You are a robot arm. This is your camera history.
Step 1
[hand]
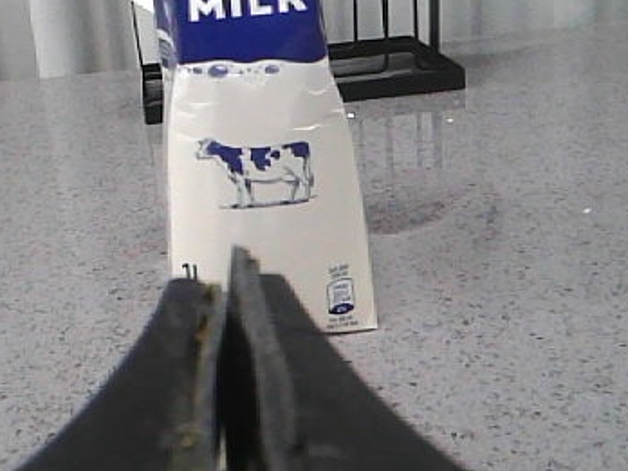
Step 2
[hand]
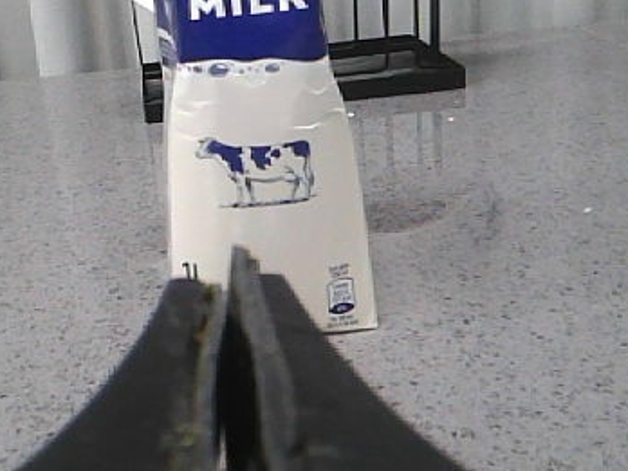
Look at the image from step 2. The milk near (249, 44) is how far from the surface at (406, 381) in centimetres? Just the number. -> 12.3
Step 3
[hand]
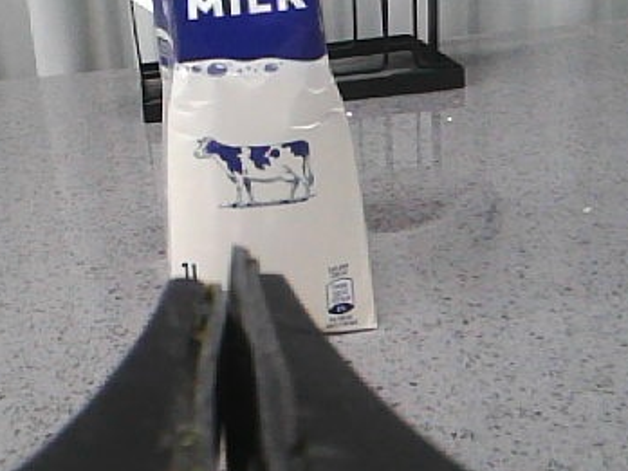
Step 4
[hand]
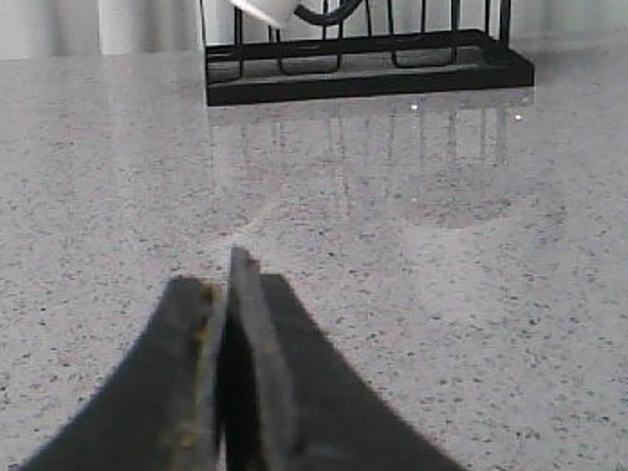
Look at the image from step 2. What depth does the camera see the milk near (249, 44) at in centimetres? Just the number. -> 27.3
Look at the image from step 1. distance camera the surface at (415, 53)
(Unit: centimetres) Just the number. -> 68.4
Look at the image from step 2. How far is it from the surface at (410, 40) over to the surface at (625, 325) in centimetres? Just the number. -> 40.8
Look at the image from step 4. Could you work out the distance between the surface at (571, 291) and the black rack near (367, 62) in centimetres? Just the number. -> 36.0
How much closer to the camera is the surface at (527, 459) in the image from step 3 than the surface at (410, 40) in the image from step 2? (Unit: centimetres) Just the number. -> 42.8
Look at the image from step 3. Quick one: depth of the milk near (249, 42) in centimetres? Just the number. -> 27.1
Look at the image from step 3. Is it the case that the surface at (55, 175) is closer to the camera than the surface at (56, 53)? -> yes
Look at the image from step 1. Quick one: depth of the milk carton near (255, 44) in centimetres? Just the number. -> 27.3
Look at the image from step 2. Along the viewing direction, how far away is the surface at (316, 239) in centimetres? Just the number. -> 31.0
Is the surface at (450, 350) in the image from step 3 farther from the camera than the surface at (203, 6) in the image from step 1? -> yes
